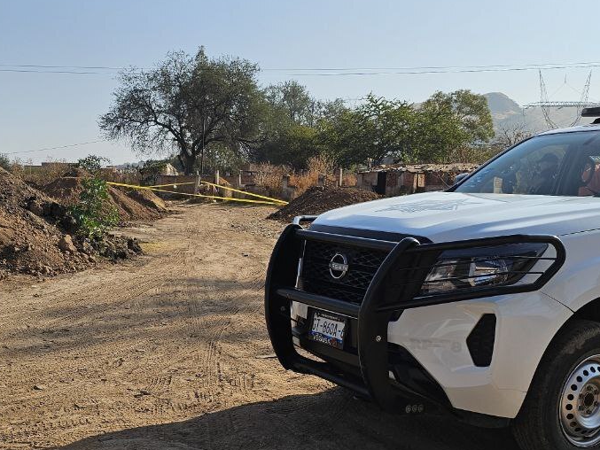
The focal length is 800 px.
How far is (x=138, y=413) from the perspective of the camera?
555cm

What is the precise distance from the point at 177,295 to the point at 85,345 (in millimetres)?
3061

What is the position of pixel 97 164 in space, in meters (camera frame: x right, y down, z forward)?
(-5.88, -1.74, 23.20)

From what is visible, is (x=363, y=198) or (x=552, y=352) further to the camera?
(x=363, y=198)

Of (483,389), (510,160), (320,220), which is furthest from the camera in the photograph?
(510,160)

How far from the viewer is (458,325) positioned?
404 cm

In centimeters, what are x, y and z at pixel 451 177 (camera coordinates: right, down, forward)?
(472, -145, 2515)

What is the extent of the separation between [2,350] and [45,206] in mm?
9537

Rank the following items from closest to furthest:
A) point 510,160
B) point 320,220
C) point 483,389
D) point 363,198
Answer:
point 483,389 → point 320,220 → point 510,160 → point 363,198

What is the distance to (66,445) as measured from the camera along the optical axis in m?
4.87

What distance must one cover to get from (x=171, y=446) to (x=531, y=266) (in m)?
2.42

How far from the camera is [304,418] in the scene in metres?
5.40

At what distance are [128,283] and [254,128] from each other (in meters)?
42.1

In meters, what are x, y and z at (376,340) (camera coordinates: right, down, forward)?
(0.40, 0.60, 4.09)

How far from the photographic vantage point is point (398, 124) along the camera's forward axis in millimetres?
41856

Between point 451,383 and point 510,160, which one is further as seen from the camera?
point 510,160

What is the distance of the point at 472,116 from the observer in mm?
55077

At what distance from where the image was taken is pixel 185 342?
7.90 meters

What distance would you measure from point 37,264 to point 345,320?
9.61 meters

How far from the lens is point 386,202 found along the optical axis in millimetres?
5365

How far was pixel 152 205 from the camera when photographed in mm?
26440

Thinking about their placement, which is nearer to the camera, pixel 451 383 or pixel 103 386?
pixel 451 383

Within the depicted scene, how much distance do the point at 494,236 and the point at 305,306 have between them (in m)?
1.31
